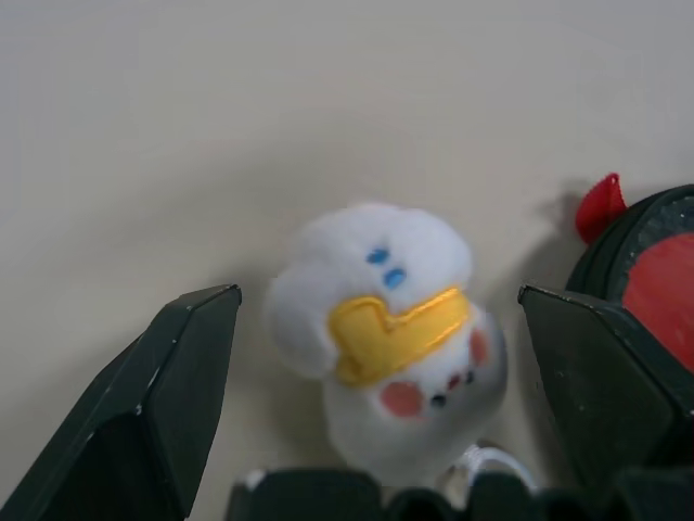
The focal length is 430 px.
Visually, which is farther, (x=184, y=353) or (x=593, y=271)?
(x=593, y=271)

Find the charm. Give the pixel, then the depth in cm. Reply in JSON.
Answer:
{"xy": [385, 338], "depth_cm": 8.7}

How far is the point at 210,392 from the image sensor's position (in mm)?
79

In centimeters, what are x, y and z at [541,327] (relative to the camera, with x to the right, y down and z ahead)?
(4.2, 1.4, 9.4)

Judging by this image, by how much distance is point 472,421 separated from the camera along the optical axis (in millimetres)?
94

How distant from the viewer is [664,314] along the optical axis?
118 millimetres

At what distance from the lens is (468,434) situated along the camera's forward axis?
3.74 inches

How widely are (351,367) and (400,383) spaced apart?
0.034ft

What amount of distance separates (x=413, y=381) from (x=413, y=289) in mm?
19

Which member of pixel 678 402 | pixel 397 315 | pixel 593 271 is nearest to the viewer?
pixel 678 402

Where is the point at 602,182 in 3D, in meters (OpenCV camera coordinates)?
(0.081, -0.025, 0.136)

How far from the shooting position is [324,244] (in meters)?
0.094

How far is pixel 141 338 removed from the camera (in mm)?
69

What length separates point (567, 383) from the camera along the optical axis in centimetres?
8.0

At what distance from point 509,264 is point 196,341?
9.9cm

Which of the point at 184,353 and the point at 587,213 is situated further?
the point at 587,213

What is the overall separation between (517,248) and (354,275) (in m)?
0.073

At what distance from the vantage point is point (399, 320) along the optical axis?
0.087 metres
